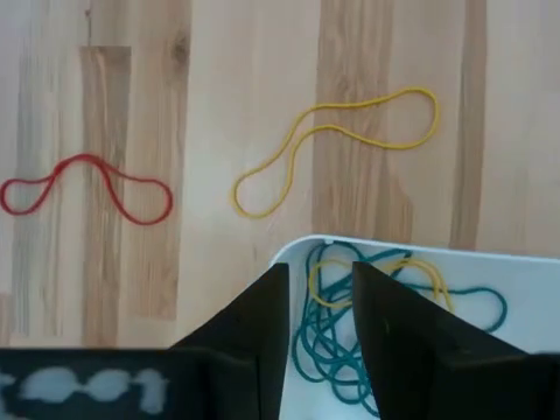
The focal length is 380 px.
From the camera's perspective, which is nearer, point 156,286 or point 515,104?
point 515,104

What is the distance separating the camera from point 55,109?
0.28 metres

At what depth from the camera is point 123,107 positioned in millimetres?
269

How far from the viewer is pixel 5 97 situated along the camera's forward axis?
28.4cm

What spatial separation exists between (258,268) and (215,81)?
131mm

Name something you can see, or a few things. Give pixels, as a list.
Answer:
- yellow band (406, 263)

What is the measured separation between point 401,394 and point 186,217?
0.696 feet

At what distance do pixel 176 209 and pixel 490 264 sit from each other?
0.681 feet

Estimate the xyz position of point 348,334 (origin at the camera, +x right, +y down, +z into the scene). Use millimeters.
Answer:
(44, 80, 241)

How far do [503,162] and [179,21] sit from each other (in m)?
0.23

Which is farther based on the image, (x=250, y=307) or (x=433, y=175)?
(x=433, y=175)

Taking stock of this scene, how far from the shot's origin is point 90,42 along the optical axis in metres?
0.27

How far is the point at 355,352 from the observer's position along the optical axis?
9.45 inches

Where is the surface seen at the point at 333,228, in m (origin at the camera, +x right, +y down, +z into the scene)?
(0.035, 0.012, 0.247)

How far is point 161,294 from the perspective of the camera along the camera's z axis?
0.27 metres

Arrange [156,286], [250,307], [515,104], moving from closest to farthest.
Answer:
[250,307] < [515,104] < [156,286]

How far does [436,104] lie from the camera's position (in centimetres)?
23.5

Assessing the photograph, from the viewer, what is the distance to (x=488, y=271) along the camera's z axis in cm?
22.9
